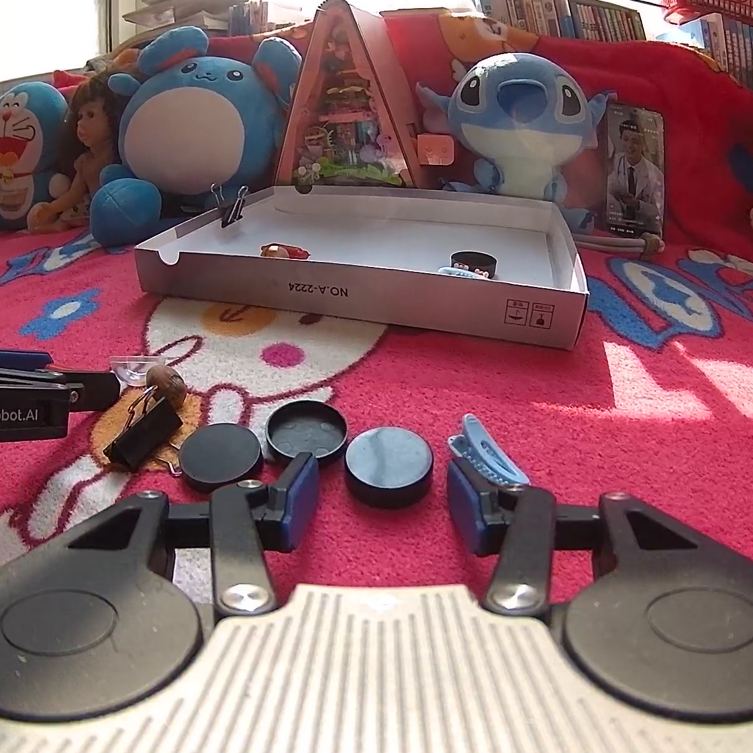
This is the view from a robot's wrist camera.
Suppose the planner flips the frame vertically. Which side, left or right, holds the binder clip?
Left.
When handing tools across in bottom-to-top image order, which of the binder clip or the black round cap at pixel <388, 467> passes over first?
The black round cap.
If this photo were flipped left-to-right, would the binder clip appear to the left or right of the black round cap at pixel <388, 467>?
Right.
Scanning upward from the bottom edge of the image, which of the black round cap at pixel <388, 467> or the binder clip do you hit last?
The binder clip.
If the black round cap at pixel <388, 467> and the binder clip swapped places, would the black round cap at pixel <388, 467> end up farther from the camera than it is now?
Yes.
